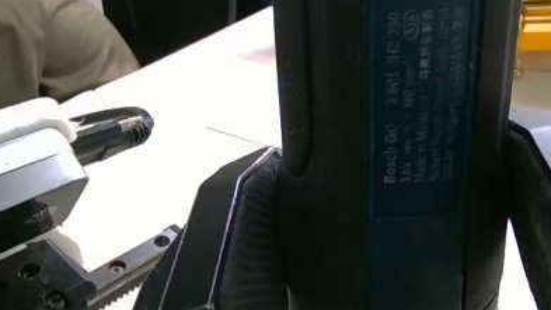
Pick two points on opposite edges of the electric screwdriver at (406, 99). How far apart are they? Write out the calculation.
True span ≈ 3.1 cm
Endpoints: (281, 99), (508, 99)
Span in pixels = 508 - 281 = 227 px
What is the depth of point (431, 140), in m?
0.071
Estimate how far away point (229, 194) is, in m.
0.076
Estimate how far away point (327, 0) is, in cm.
6.6
